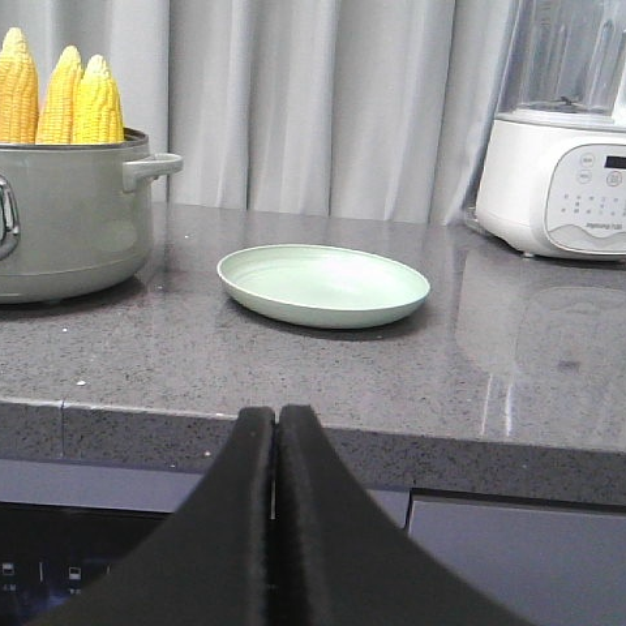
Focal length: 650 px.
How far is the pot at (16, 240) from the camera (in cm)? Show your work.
Actual span ≈ 12.4 cm
Endpoints: (13, 301), (22, 145)
Span in the image = √((22 - 13)² + (301 - 145)²) = 156 px
Distance from the camera = focal length · actual span / span in the image = 650 · 12.4 / 156 = 51.7 cm
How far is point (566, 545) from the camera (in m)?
0.444
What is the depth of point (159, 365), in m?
0.467
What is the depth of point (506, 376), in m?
0.496
